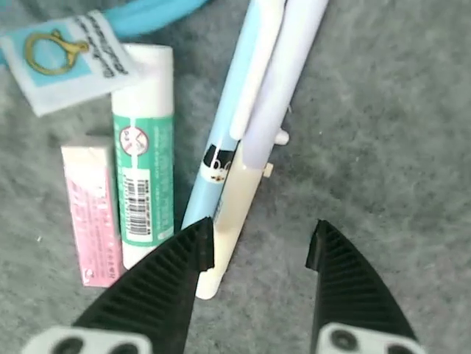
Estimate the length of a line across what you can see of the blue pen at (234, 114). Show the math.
Actual size ≈ 1.2 cm
Endpoints: (217, 109), (248, 118)
Apparent size = sqrt((248 - 217)^2 + (118 - 109)^2) = 32 px
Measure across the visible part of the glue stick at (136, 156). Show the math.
Actual size ≈ 1.9 cm
Endpoints: (116, 156), (172, 156)
Apparent size = 172 - 116 = 56 px
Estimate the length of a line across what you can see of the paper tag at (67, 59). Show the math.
Actual size ≈ 3.1 cm
Endpoints: (15, 77), (118, 42)
Apparent size = sqrt((118 - 15)^2 + (77 - 42)^2) = 109 px
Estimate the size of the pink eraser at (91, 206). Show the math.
Actual size ≈ 6.0 cm
Endpoints: (86, 135), (98, 286)
Apparent size = sqrt((98 - 86)^2 + (286 - 135)^2) = 151 px
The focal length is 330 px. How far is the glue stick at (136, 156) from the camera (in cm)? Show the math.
Depth = focal length * actual size / apparent size = 330 * 1.9 / 56 = 11.2 cm
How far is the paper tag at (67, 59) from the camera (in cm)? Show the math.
Depth = focal length * actual size / apparent size = 330 * 3.1 / 109 = 9.4 cm
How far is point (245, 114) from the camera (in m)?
0.115
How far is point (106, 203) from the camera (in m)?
0.120
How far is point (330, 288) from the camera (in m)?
0.095
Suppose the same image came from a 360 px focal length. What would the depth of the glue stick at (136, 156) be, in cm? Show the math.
Depth = focal length * actual size / apparent size = 360 * 1.9 / 56 = 12.2 cm
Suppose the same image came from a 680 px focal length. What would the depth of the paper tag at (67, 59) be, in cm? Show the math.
Depth = focal length * actual size / apparent size = 680 * 3.1 / 109 = 19.3 cm
